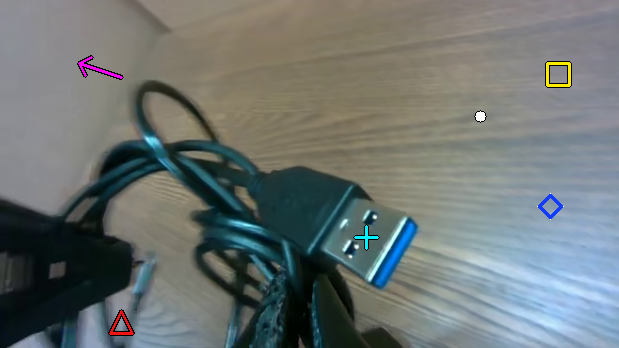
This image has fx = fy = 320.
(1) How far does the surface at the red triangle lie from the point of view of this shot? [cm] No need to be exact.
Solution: About 44 centimetres
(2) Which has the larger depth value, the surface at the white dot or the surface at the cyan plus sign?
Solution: The surface at the white dot
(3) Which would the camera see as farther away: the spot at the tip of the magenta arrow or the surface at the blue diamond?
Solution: The spot at the tip of the magenta arrow
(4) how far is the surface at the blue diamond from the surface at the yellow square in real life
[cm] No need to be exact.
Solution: About 11 centimetres
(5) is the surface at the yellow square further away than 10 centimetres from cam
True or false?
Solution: True
